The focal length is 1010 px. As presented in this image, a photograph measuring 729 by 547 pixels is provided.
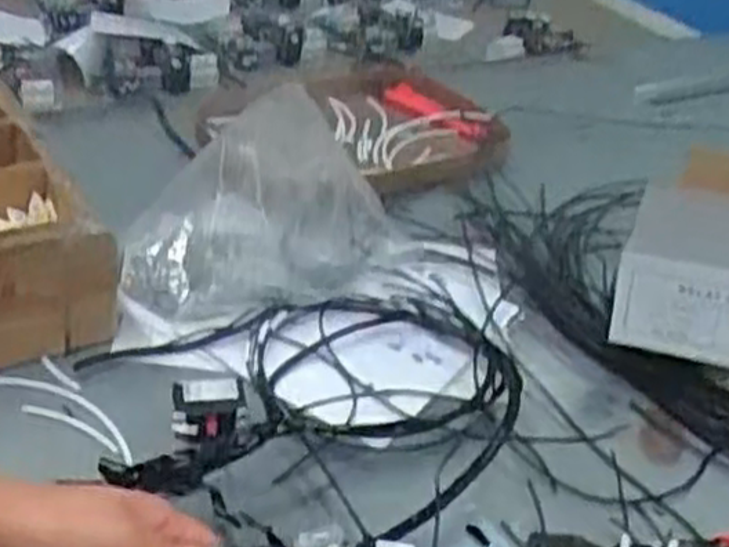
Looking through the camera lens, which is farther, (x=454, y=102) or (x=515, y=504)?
(x=454, y=102)

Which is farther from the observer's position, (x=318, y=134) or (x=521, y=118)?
(x=521, y=118)

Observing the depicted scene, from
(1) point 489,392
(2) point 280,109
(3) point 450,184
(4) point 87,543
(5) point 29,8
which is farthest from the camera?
(5) point 29,8

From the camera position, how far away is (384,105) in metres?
1.11

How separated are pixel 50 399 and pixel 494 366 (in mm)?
311

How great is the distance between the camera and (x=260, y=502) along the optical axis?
2.045 feet

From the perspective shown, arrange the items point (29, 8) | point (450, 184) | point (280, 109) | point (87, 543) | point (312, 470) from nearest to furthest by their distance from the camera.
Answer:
1. point (87, 543)
2. point (312, 470)
3. point (280, 109)
4. point (450, 184)
5. point (29, 8)

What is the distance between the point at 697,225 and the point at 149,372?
390 millimetres

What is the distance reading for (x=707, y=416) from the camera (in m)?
0.72

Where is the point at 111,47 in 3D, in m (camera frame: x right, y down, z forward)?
(-0.608, -0.542, 2.406)

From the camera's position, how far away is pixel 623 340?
0.74 metres

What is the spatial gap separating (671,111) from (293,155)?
1.937ft

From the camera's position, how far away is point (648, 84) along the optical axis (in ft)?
4.36

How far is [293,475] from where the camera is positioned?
63.2 cm

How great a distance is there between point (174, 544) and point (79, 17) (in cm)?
222.1

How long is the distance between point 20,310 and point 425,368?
28.8cm

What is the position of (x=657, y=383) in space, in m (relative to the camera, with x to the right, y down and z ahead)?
(0.211, 0.079, 0.735)

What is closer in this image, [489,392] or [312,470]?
[312,470]

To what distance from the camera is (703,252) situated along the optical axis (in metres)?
0.70

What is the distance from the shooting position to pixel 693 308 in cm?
71.2

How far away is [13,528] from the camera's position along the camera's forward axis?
462mm

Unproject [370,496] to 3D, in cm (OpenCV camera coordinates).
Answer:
(0.4, 14.0, 63.1)

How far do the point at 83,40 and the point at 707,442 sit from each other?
2.05m
